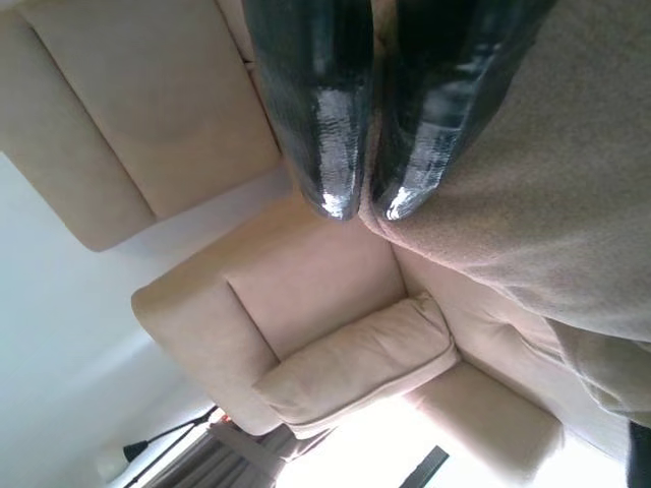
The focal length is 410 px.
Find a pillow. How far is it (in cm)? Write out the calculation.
Position in the image: (388, 353)
Endpoints: (272, 407), (446, 326)
Size in the image = √((446 − 272)² + (407 − 326)²) = 192 px
Real size ≈ 46.6 cm
Depth = focal length × real size / size in the image = 410 × 46.6 / 192 = 99.5 cm
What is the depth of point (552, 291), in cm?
10.9
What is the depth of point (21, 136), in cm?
88.8
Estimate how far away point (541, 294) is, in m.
0.11
